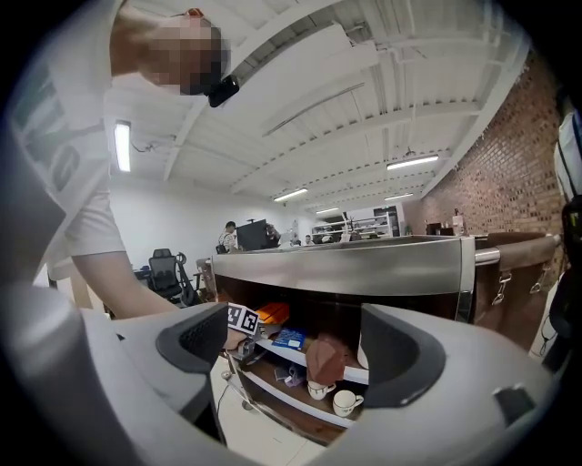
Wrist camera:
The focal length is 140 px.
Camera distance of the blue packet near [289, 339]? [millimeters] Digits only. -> 394
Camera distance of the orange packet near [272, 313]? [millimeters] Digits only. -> 463
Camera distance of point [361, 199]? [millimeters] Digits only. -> 4643
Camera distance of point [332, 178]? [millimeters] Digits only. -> 3821
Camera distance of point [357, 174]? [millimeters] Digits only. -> 3429
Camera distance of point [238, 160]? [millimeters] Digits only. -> 2576
